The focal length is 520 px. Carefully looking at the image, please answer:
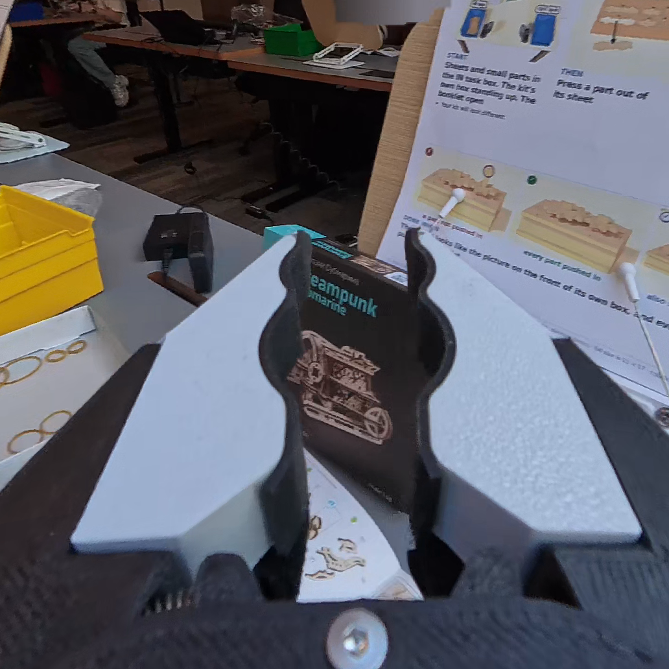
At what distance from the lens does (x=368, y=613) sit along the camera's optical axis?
56 millimetres

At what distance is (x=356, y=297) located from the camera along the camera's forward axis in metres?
0.387

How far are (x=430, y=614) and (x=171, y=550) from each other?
0.031m

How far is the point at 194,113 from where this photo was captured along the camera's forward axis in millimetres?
4066

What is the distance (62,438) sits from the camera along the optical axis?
81 mm

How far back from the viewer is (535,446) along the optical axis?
7.5 cm

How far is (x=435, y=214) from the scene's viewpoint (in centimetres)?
39.3

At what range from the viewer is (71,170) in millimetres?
1122

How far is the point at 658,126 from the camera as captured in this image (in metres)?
0.283

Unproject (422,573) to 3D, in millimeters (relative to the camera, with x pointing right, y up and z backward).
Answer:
(65, -163, -382)

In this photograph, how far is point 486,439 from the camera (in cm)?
7.6

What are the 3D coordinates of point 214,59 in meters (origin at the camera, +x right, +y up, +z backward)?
(-0.538, 1.267, -2.293)

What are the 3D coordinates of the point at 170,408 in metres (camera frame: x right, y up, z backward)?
(-0.025, -0.011, -0.084)
